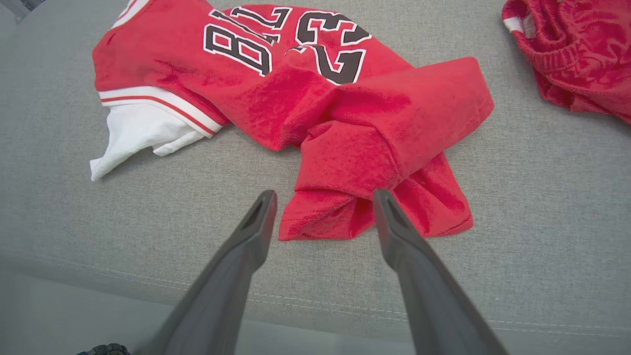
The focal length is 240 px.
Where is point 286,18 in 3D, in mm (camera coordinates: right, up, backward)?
(-30, 171, -260)

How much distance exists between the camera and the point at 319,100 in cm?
16.9

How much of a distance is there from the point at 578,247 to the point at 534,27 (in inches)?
8.19

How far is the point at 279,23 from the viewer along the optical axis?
26.1 cm

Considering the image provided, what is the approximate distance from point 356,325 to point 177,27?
11.51 inches

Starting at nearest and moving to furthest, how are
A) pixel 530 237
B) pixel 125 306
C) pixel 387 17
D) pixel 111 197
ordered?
pixel 530 237 < pixel 125 306 < pixel 111 197 < pixel 387 17

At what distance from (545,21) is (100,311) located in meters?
0.500

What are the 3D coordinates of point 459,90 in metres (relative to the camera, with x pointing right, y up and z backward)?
(0.094, 0.056, -0.157)

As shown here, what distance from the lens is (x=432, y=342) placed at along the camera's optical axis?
5.8 cm

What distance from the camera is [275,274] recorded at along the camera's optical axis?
204 mm

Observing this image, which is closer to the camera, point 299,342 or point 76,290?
point 299,342

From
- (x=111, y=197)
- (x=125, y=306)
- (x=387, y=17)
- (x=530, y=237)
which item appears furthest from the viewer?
(x=387, y=17)

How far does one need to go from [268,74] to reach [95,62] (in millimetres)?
201

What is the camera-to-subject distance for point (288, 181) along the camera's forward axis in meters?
0.215

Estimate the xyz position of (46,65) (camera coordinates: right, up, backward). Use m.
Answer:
(-0.380, 0.158, -0.319)

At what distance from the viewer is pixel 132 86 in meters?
0.245

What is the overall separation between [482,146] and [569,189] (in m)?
0.075

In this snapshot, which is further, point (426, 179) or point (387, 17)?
point (387, 17)

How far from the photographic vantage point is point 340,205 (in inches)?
6.01

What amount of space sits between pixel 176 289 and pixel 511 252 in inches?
11.13

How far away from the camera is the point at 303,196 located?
16.1 cm

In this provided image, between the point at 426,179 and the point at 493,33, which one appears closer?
the point at 426,179

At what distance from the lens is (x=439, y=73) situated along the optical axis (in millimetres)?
164
